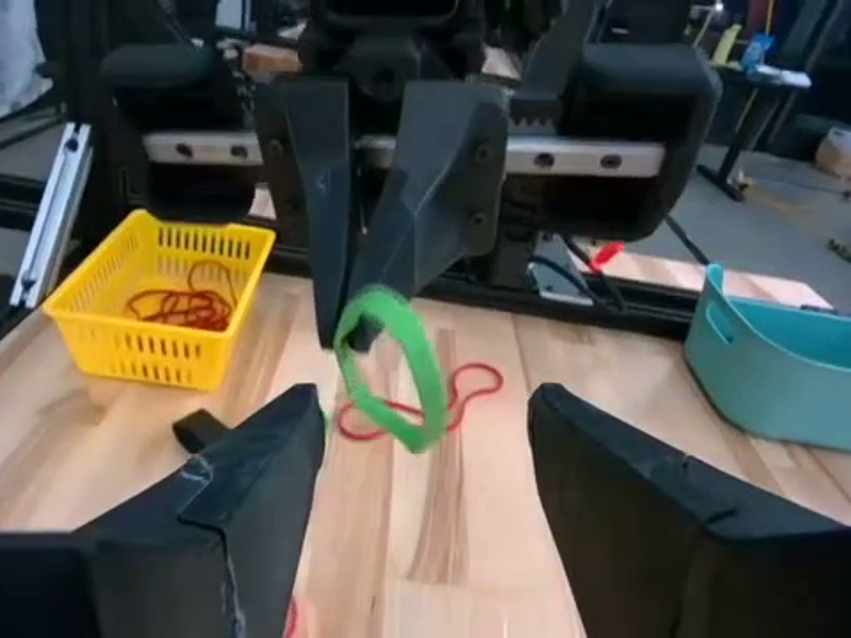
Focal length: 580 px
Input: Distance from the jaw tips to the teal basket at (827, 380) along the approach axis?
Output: Approximately 0.246 meters
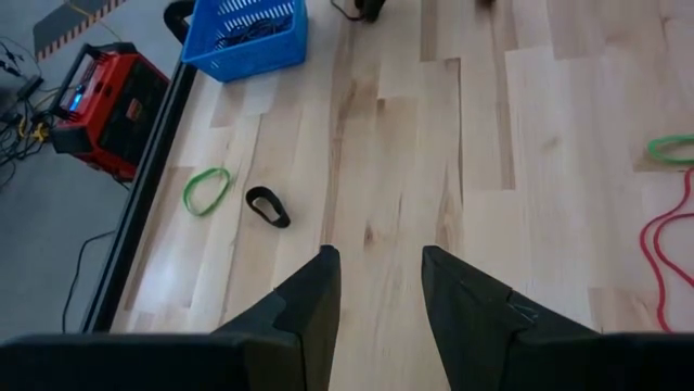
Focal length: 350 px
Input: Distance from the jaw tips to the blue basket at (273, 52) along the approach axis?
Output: Approximately 0.351 meters
